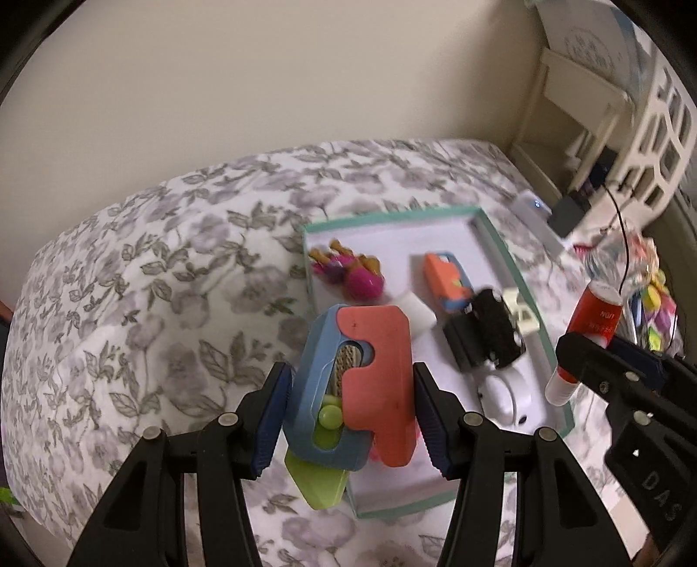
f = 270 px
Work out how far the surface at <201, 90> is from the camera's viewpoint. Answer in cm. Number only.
30.1

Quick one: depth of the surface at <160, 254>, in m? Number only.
0.312

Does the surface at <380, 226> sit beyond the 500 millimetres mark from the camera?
Nope.

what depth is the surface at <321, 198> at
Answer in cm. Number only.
34.9

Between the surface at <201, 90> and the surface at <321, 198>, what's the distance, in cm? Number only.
30.9

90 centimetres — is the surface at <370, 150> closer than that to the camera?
Yep.

